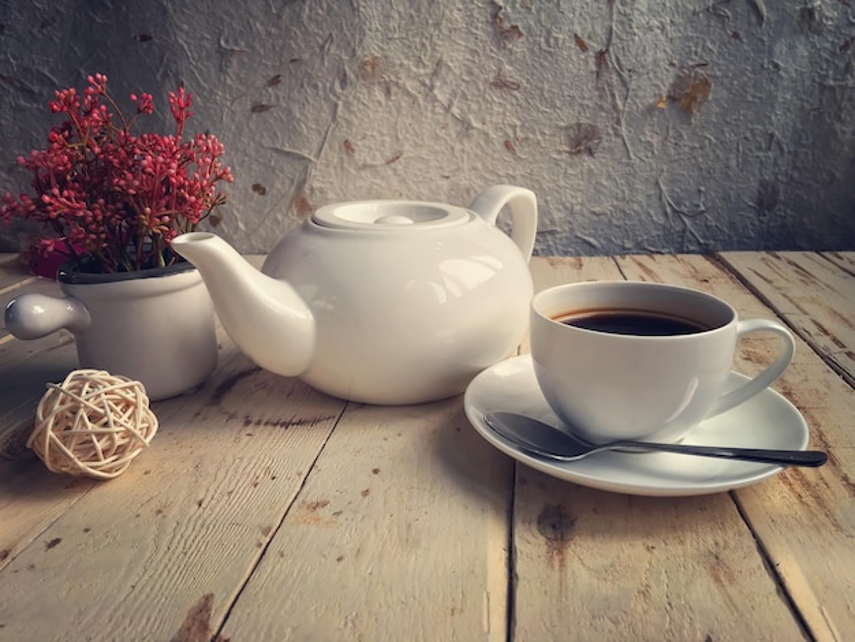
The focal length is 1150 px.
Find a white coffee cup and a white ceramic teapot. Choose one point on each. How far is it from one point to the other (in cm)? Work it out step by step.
White coffee cup: pixel (641, 361), depth ≈ 51.3 cm
White ceramic teapot: pixel (380, 295), depth ≈ 59.2 cm
Gap in the image plane ≈ 12.3 cm
Depth gap = 59.2 − 51.3 = 7.9 cm
Straight-line distance = √(gap in the image plane² + depth gap²) = √(12.3² + 7.9²) = 14.6 cm
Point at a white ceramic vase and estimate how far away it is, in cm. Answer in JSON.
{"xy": [131, 324], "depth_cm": 61.5}
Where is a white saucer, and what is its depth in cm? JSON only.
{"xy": [652, 465], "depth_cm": 53.0}
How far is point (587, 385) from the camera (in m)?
0.526
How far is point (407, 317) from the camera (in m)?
0.594
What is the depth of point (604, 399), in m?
0.525
